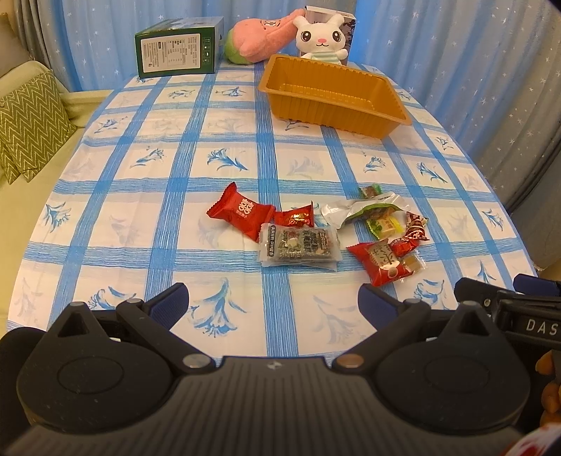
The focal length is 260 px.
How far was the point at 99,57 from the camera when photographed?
80.5 cm

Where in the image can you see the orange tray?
[333, 96]

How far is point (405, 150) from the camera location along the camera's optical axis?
0.44m

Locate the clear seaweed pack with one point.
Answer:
(299,246)

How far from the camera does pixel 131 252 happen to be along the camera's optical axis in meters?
0.25

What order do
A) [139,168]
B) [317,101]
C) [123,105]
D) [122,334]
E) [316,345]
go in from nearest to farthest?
[122,334]
[316,345]
[139,168]
[317,101]
[123,105]

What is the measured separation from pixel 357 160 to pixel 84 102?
1.19m

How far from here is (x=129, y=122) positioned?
0.40 metres

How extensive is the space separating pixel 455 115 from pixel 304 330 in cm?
110.3

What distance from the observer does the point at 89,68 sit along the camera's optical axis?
840 mm

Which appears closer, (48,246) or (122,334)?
(122,334)

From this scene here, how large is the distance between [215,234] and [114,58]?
116.2 centimetres

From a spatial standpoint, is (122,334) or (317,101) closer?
(122,334)

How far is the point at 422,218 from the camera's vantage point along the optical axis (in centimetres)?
31.6

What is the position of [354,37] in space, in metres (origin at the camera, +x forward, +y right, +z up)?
(0.720, 0.267, 0.670)

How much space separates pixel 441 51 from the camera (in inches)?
25.25

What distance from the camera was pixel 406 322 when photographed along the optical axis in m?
0.08

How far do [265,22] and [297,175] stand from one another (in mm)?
527

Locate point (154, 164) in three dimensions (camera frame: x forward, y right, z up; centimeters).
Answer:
(34.0, -18.2, 9.1)

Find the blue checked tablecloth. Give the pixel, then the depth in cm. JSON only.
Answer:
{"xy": [168, 168], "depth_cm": 33.8}
